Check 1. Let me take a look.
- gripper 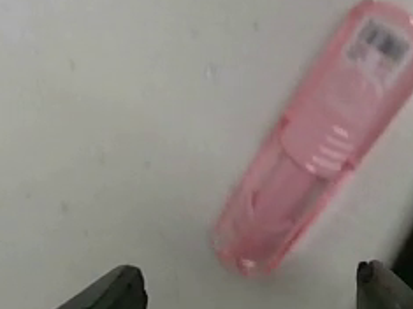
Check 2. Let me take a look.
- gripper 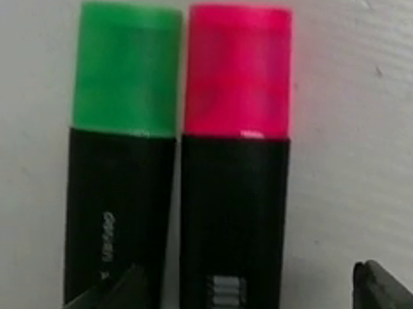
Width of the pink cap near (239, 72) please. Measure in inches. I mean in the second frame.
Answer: 1.0 inches
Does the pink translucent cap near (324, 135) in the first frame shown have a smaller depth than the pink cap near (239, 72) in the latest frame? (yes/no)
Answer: No
